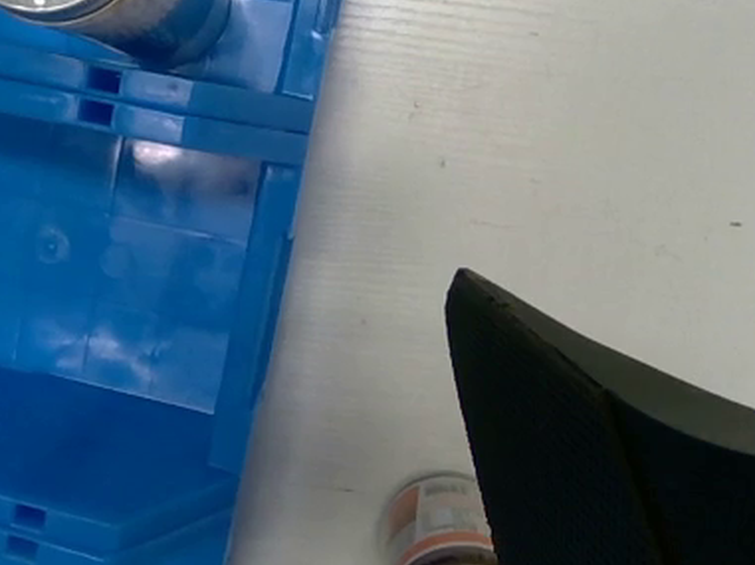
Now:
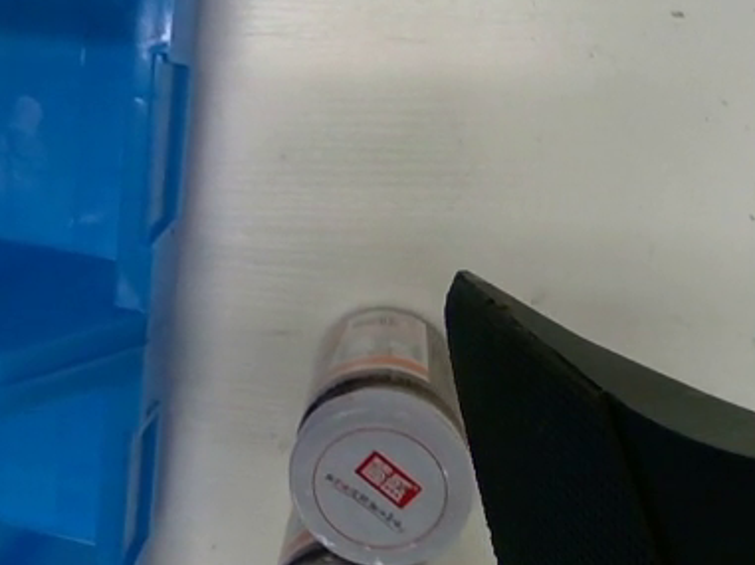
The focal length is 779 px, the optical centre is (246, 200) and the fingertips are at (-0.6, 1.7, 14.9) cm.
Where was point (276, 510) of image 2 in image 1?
out of view
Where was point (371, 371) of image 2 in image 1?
[457, 549]
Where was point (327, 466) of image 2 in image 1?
out of view
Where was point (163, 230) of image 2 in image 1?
[258, 392]
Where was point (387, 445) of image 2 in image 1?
out of view
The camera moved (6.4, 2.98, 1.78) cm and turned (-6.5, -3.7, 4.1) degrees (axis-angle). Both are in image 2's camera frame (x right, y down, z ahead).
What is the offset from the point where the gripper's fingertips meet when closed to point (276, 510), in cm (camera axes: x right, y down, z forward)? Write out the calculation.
In image 1: out of view, so can't triangulate
Depth by eye ≈ 37.4 cm
Right of the camera = (x - centre x) × depth / focal length = (276 - 246) × 37.4 / 779 = 1.4 cm
Down from the camera = (y - centre y) × depth / focal length = (510 - 200) × 37.4 / 779 = 14.9 cm
Offset = (right, down, depth) - fingertips = (1.4, 14.9, 37.4) - (-0.6, 1.7, 14.9) = (2.0, 13.2, 22.5) cm
Between the fingers? no
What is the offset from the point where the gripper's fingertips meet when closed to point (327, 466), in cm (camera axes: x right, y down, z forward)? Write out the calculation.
In image 1: out of view, so can't triangulate
Depth by eye ≈ 26.1 cm
Right of the camera = (x - centre x) × depth / focal length = (327 - 246) × 26.1 / 779 = 2.7 cm
Down from the camera = (y - centre y) × depth / focal length = (466 - 200) × 26.1 / 779 = 8.9 cm
Offset = (right, down, depth) - fingertips = (2.7, 8.9, 26.1) - (-0.6, 1.7, 14.9) = (3.3, 7.2, 11.2) cm
Between the fingers? no
